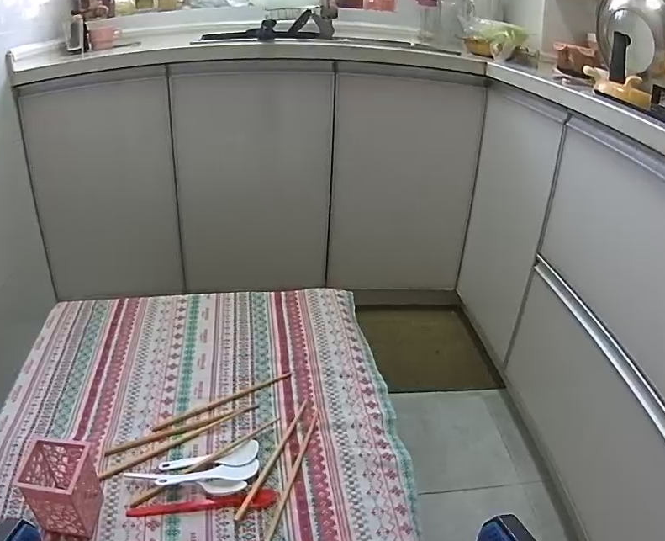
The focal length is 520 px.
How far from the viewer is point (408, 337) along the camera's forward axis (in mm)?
1502

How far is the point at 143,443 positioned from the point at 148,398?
0.099 meters

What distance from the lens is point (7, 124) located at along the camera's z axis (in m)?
1.080

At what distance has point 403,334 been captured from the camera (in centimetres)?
151.1

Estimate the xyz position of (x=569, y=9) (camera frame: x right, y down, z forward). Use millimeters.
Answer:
(783, -878, 1412)

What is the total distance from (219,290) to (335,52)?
0.745 m

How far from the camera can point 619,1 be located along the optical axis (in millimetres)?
1136

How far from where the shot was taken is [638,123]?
70.7 centimetres

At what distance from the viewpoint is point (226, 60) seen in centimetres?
118.5

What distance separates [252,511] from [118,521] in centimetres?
17.0

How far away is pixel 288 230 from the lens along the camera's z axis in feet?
4.671

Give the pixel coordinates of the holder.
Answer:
(60, 486)

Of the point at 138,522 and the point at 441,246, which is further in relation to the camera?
the point at 441,246

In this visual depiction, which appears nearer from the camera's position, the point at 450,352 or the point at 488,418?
the point at 488,418

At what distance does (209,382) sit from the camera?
79.2 centimetres

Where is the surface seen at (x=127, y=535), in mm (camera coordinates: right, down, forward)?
(-243, 312, 525)

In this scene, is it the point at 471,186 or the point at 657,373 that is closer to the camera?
the point at 657,373

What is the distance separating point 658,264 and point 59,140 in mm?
1349

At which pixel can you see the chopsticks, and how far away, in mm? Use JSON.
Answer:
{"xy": [216, 421], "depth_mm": 715}
